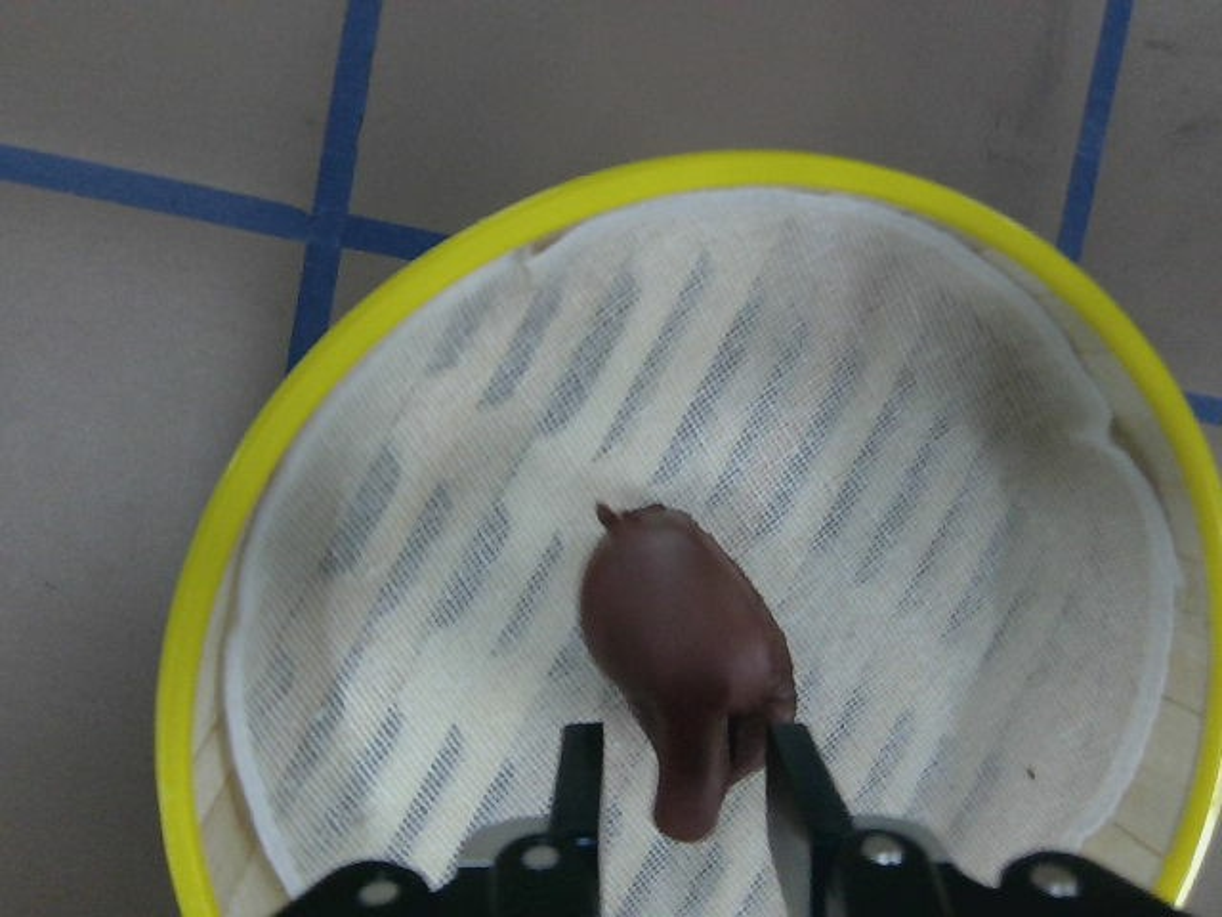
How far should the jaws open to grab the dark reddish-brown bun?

3.6 centimetres

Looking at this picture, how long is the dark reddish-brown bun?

6.0 centimetres

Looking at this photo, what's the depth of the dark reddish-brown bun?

16.9 centimetres

